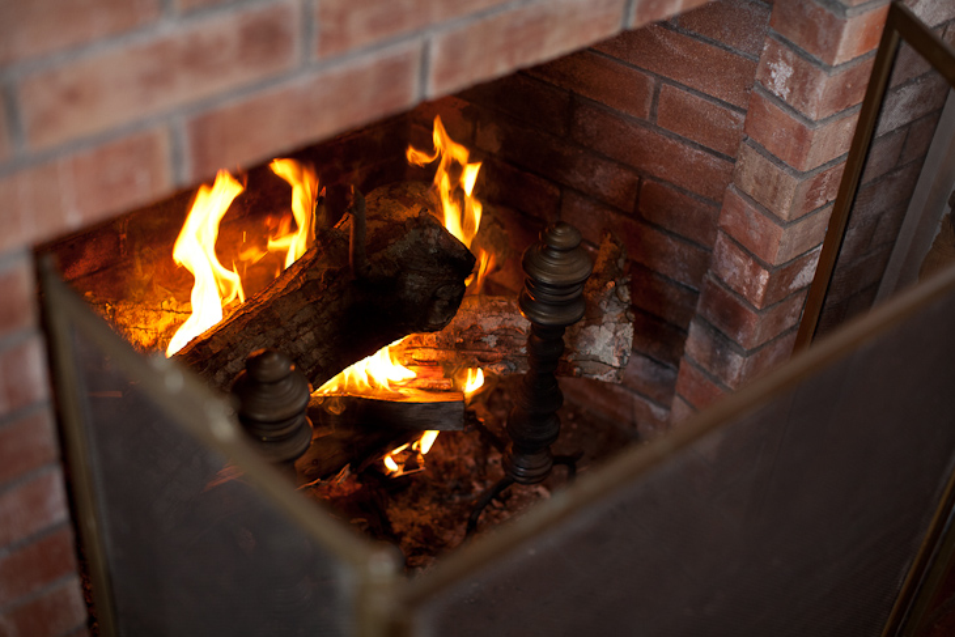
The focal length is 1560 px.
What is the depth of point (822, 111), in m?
1.590
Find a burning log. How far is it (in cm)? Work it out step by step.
Pixel: (347, 296)
Edge pixels: (198, 372), (454, 238)
Size in the image = sqrt((454 - 198)^2 + (372 - 238)^2) = 289 px
True size ≈ 30.9 cm
Distance from the camera = focal length * true size / size in the image = 1560 * 30.9 / 289 = 166.8 cm
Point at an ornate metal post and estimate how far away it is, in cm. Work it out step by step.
Pixel: (543, 353)
Edge pixels: (470, 531), (567, 225)
Size in the image = sqrt((567 - 470)^2 + (531 - 225)^2) = 321 px
True size ≈ 35.0 cm
Distance from the camera = focal length * true size / size in the image = 1560 * 35.0 / 321 = 170.1 cm
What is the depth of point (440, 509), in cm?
188.9
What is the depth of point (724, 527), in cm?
122.9
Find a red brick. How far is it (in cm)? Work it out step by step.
Pixel: (302, 110)
Edge pixels: (190, 152), (417, 63)
Size in the image = sqrt((417 - 190)^2 + (152 - 63)^2) = 244 px
True size ≈ 18.6 cm
Distance from the camera = focal length * true size / size in the image = 1560 * 18.6 / 244 = 118.9 cm
